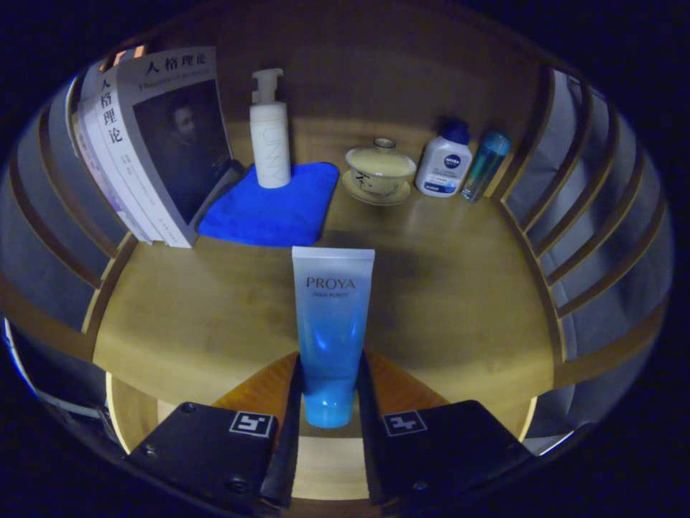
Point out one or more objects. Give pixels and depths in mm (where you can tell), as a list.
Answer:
- squat white bottle [444, 162]: 268 mm
- slim teal bottle [485, 164]
- lidded teacup [379, 171]: 260 mm
- tall white pump bottle [269, 140]: 238 mm
- squeeze tube [330, 327]
- folded blue cloth [273, 208]

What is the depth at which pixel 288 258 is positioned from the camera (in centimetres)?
23.4

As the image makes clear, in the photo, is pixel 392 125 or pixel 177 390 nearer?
pixel 177 390

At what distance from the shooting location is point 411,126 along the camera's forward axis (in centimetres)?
27.0

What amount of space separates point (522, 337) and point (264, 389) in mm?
257

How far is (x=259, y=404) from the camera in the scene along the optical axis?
0.074m

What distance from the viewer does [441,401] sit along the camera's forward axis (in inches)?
2.87

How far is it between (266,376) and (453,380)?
0.154 m

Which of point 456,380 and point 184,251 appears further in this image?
point 184,251

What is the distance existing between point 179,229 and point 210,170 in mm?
102

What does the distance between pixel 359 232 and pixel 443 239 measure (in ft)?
0.338

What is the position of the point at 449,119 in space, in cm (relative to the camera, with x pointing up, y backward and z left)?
(23.1, -24.9, -15.5)

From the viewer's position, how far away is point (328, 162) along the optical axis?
1.082 feet

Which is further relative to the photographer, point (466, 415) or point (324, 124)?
point (324, 124)

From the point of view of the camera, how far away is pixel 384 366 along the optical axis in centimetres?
11.8

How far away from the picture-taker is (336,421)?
0.383 ft

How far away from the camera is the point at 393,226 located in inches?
10.47

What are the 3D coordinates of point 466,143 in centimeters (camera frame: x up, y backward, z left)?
(18.1, -24.6, -16.8)
